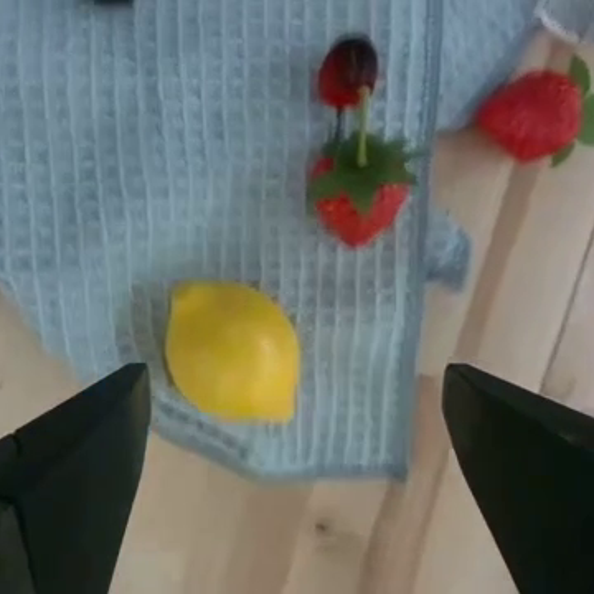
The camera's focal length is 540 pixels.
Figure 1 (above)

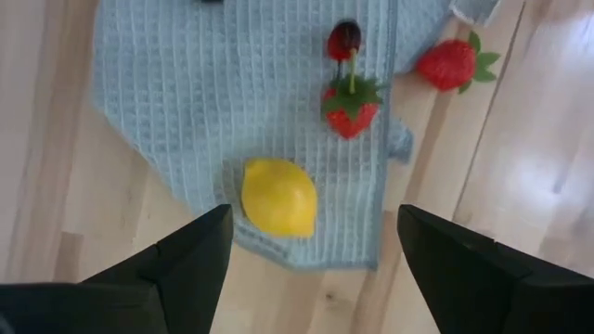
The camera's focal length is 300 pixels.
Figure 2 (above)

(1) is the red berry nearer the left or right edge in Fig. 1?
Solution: right
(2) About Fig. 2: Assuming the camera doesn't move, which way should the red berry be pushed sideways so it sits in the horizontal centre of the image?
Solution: left
